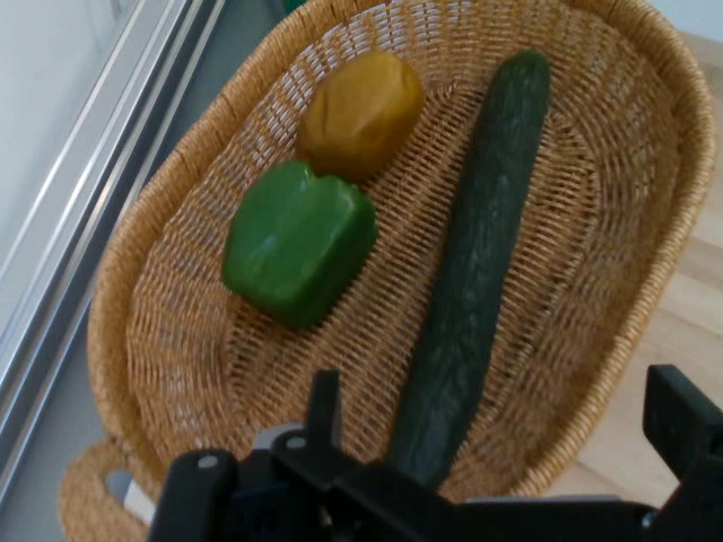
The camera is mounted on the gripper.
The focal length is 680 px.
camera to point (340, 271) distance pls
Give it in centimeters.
37.3 cm.
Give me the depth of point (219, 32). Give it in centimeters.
58.1 cm.
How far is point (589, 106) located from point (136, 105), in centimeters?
31.4 cm.
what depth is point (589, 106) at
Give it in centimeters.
41.4 cm.
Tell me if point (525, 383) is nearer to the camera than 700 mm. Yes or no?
Yes.
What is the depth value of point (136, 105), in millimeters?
501 mm.
